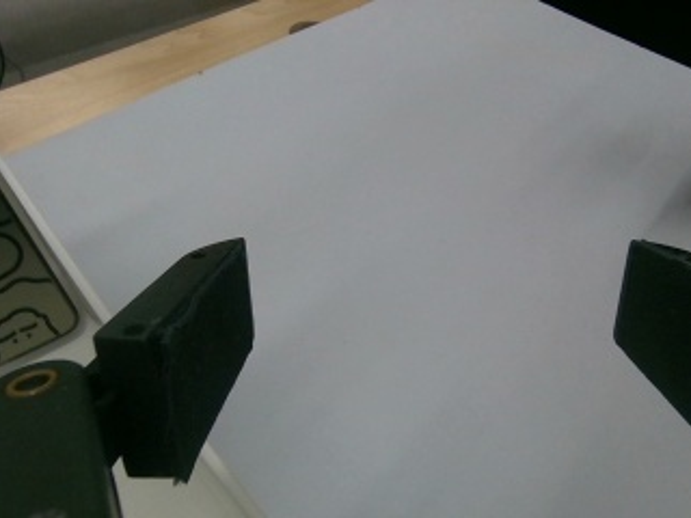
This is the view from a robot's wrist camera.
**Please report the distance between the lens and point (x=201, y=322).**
0.078m.

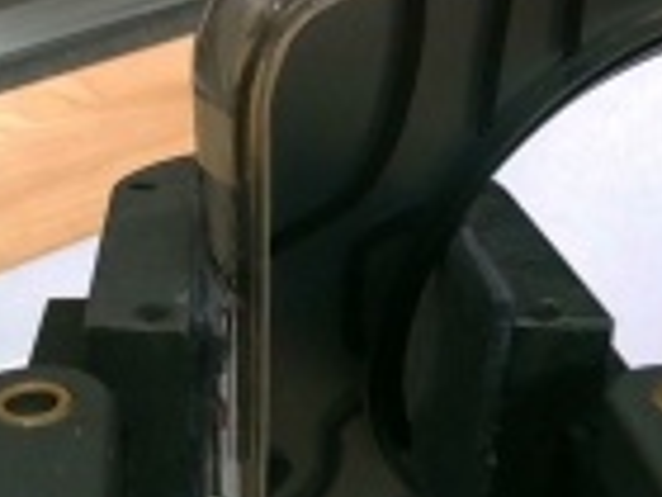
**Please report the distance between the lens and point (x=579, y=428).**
0.078m.

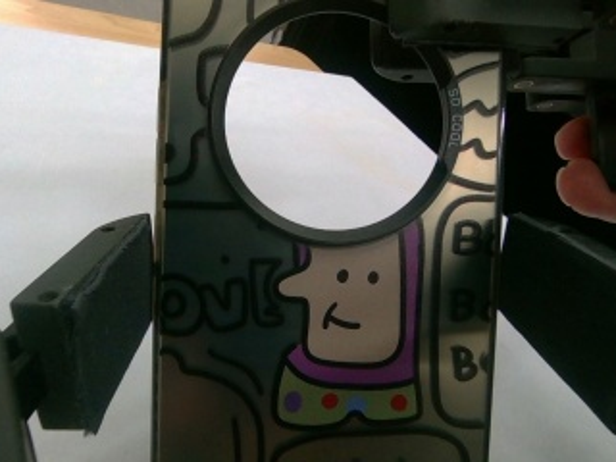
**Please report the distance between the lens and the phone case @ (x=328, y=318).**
0.096m.

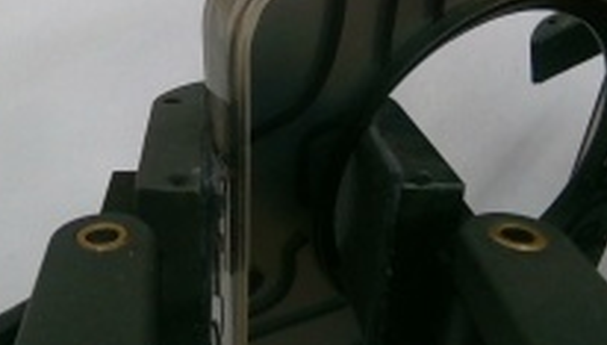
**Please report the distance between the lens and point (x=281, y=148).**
0.077m.

